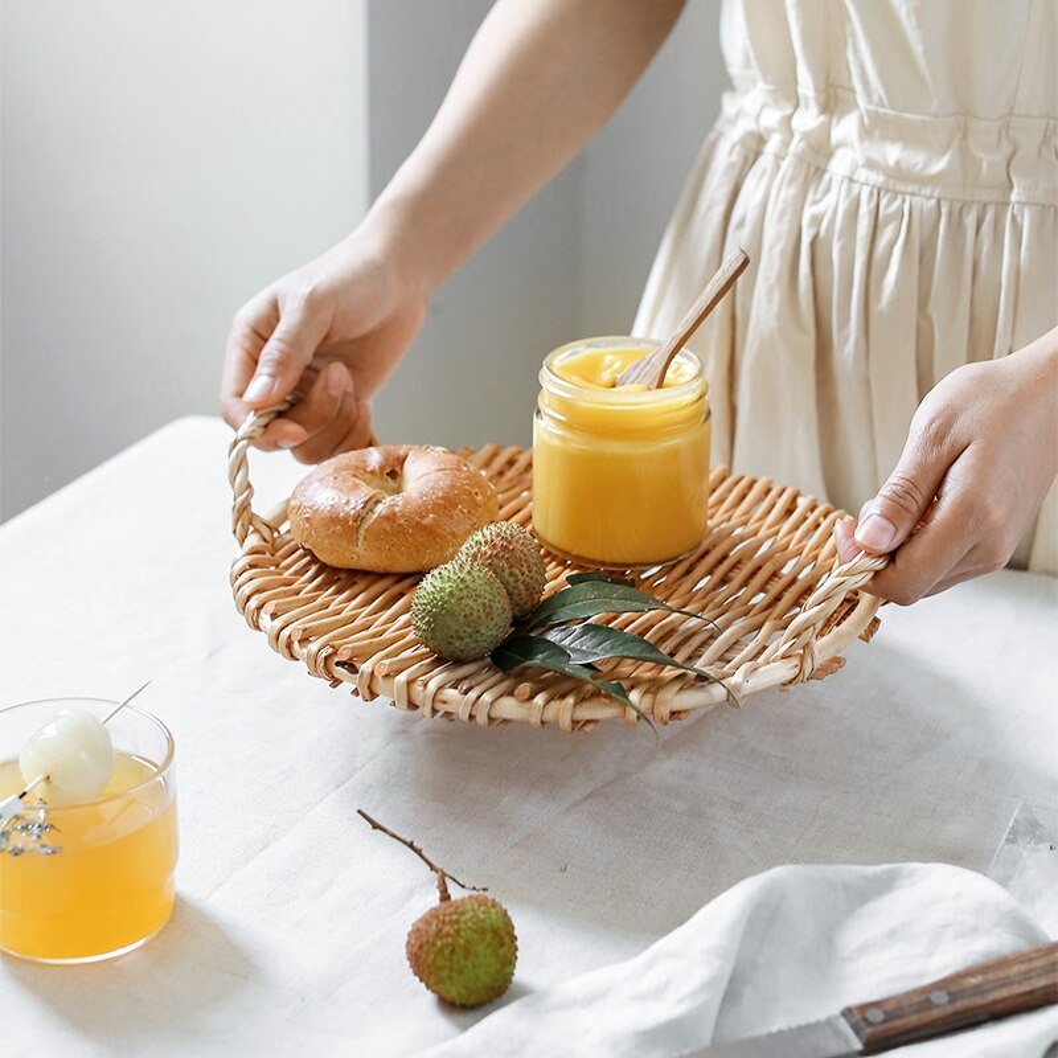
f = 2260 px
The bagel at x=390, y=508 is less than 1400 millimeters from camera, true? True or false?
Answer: true
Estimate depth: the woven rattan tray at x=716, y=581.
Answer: About 102.0 centimeters.
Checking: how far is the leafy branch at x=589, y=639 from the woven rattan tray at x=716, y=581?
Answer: Close to 11.9 centimeters.
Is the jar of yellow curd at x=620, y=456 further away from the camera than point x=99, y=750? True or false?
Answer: true
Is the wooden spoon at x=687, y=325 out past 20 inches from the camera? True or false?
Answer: true
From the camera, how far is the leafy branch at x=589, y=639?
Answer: It's 92.0 centimeters away.
